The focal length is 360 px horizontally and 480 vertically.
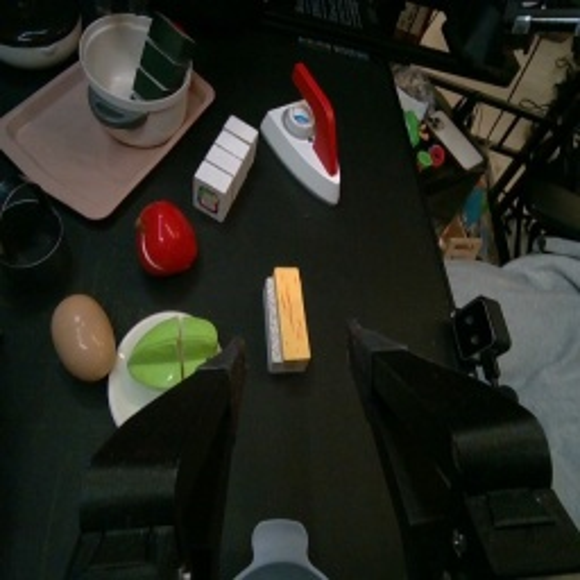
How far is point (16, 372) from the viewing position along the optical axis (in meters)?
0.29

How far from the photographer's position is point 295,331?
0.33 meters

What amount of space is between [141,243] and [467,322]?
1.116 ft

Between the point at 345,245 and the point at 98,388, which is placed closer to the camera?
the point at 98,388

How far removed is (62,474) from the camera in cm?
26.8

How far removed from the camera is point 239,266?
0.38 metres

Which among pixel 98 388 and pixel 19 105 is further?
pixel 19 105

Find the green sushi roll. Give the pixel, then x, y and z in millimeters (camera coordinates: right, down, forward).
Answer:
(155, 57), at (-143, -185, 370)

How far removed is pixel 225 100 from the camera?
1.540ft

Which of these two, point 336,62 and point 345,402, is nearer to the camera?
point 345,402

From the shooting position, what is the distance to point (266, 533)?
0.26 meters

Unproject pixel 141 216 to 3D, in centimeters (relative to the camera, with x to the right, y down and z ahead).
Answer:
(-14.0, -5.4, 33.2)

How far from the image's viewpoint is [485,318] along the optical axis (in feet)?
1.18

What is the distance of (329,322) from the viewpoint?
0.38 metres

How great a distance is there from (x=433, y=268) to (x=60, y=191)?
1.383 feet

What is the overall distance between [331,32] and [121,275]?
1.461 ft

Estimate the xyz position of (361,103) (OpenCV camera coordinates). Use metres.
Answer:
(0.106, -0.215, 0.534)

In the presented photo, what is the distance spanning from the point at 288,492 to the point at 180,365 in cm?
12.3
